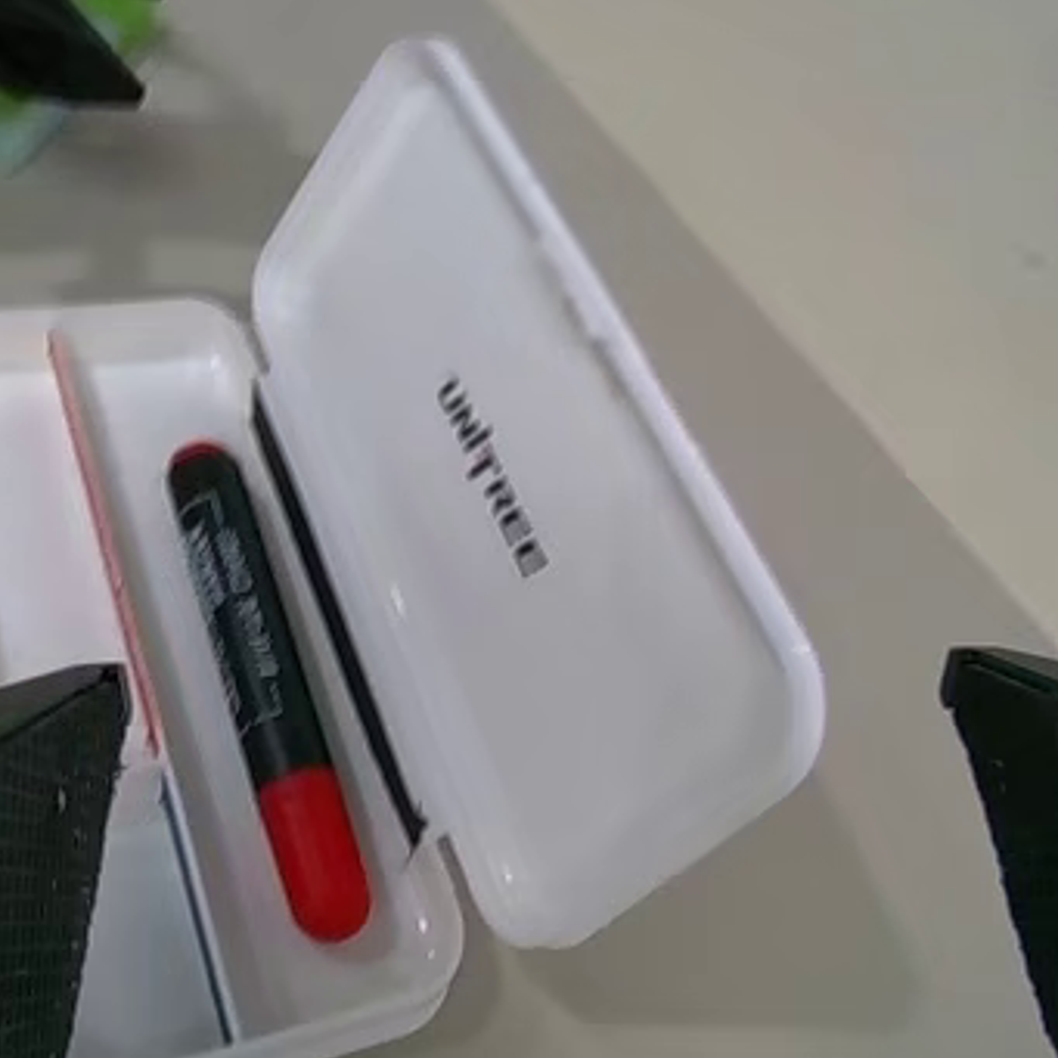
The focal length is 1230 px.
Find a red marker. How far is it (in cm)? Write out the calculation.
Position in the image: (265, 693)
Edge pixels: (232, 705), (309, 681)
Apparent size = sqrt((309 - 232)^2 + (705 - 681)^2) = 81 px
Physical size: about 1.7 cm
Depth = focal length * physical size / apparent size = 1230 * 1.7 / 81 = 25.8 cm
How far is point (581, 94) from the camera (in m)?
0.450
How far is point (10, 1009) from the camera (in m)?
0.075
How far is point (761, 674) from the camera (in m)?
0.187
